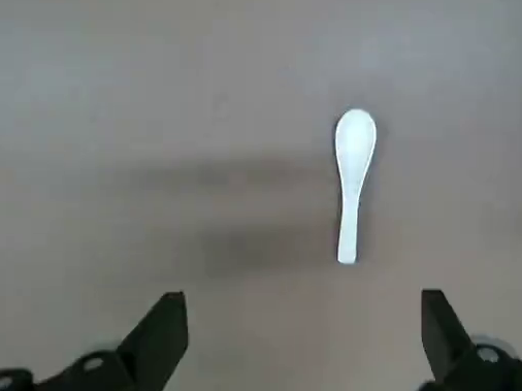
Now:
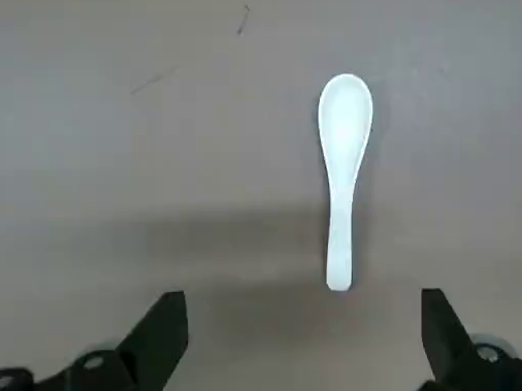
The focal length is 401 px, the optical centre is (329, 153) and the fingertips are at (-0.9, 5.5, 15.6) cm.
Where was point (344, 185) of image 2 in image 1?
[353, 192]
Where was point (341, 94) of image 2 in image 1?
[353, 125]
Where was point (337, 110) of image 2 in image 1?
[350, 137]
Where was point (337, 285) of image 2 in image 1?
[345, 258]
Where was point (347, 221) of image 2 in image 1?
[354, 219]
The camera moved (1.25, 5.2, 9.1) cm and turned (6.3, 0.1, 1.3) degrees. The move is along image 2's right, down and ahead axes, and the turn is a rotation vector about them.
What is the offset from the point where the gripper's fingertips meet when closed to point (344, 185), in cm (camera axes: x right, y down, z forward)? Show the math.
Same point in image 1: (353, 192)
Lens distortion: small
Corrected for the turn = (353, 192) rotated by (-6.3, -0.1, -1.3) degrees = (354, 237)
Shift in y = 237 - 185 = 52 px
Pixels from centre = 237 - 153 = 84 px
Depth = (focal length * move down - pixels from centre * move ahead) / shift = (401 * 5.2 - 84 * 9.1) / 52 = (2085.2 - 764.4) / 52 = 1320.8 / 52 = 25.4 cm
Right of the camera = (x - centre x) * depth / focal length = (344 - 329) * 25.4 / 401 = 1.0 cm
Down from the camera = (y - centre y) * depth / focal length = (185 - 153) * 25.4 / 401 = 2.0 cm
From the fingertips = (right, down, depth) - fingertips = (1.0, 2.0, 25.4) - (-0.9, 5.5, 15.6) = (1.9, -3.5, 9.8) cm
Between the fingers? no
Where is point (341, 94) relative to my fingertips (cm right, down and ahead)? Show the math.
Same point in image 1: (353, 125)
Lens distortion: small
Corrected for the turn = (353, 125) rotated by (-6.3, -0.1, -1.3) degrees = (352, 169)
Shift in y = 169 - 94 = 75 px
Pixels from centre = 169 - 153 = 16 px
Depth = (focal length * move down - pixels from centre * move ahead) / shift = (401 * 5.2 - 16 * 9.1) / 75 = (2085.2 - 145.6) / 75 = 1939.6 / 75 = 25.9 cm
Right of the camera = (x - centre x) * depth / focal length = (341 - 329) * 25.9 / 401 = 0.8 cm
Down from the camera = (y - centre y) * depth / focal length = (94 - 153) * 25.9 / 401 = -3.8 cm
From the fingertips = (right, down, depth) - fingertips = (0.8, -3.8, 25.9) - (-0.9, 5.5, 15.6) = (1.7, -9.3, 10.3) cm
Between the fingers? no
